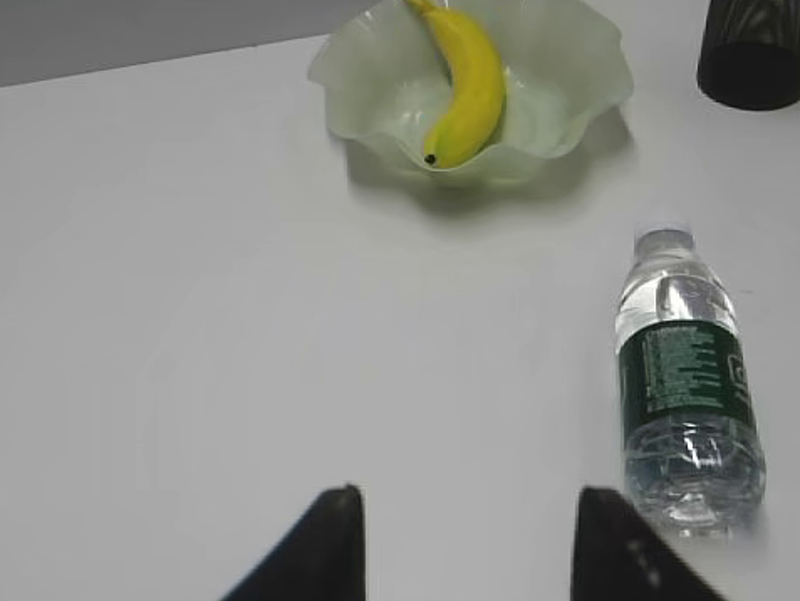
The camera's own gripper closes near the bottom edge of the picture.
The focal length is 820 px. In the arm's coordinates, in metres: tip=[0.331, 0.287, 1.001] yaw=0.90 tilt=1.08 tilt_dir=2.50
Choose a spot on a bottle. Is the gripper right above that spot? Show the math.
Bottle: pixel (683, 381)
Going straight down, the gripper lands: below the image
Error right in the image ≈ 0.092 m
Error up in the image ≈ 0.169 m
Image right, in the arm's axes = (cos(yaw), sin(yaw)) = (cos(0.90), sin(0.90)) = (0.622, 0.783)
Image up, in the arm's axes = (-sin(yaw), cos(yaw)) = (-0.783, 0.622)
Move = error right · image right + error up · image up = 0.092 · (0.622, 0.783) + 0.169 · (-0.783, 0.622) = (-0.075, 0.177) m
Goal = tip + move = (0.331, 0.287) + (-0.075, 0.177) = (0.256, 0.464) m
Length of the move = √((-0.075)² + 0.177²) = 0.192 m
Lined up (within 0.02 m)? 0.192 ≥ 0.02, so no
